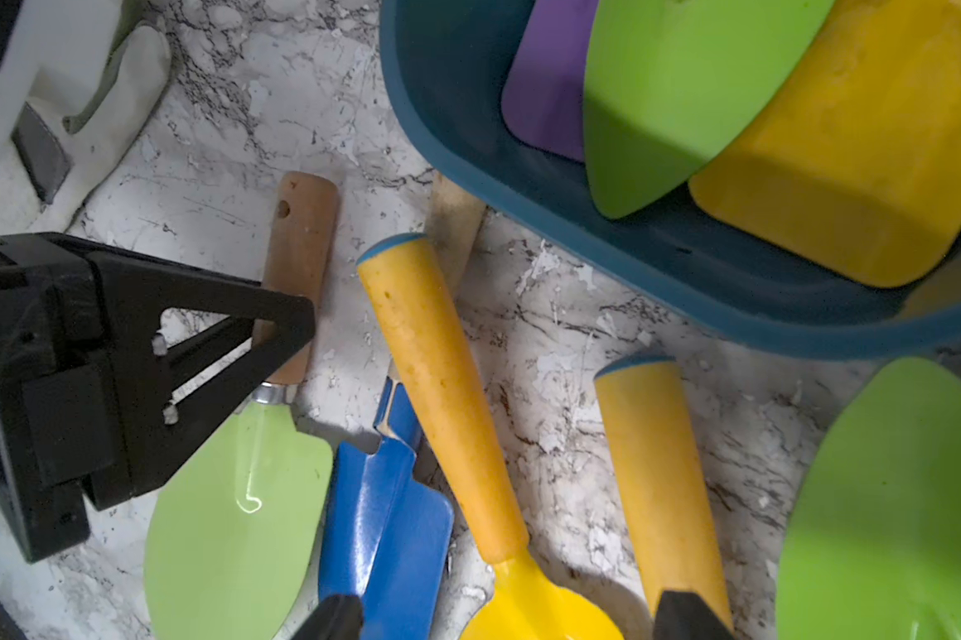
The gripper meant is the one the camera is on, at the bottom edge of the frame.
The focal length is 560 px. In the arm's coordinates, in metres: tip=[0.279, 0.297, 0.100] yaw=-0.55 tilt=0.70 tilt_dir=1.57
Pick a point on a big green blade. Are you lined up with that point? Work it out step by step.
Big green blade: at (956, 631)
Going straight down, the gripper lands at: (615, 516)
Offset right in the image ≈ 0.084 m
Offset up in the image ≈ -0.014 m
Image right, in the arm's axes = (cos(yaw), sin(yaw)) = (cos(-0.55), sin(-0.55)) = (0.853, -0.523)
Image up, in the arm's axes = (-sin(yaw), cos(yaw)) = (0.523, 0.853)
Move = offset right * image right + offset up * image up = 0.084 * (0.853, -0.523) + (-0.014) * (0.523, 0.853) = (0.064, -0.056) m
Target = tip + move = (0.279, 0.297) + (0.064, -0.056) = (0.343, 0.241) m
Length of the move = sqrt(0.064^2 + (-0.056)^2) = 0.085 m
Lined up (within 0.02 m)? 0.085 >= 0.02, so no
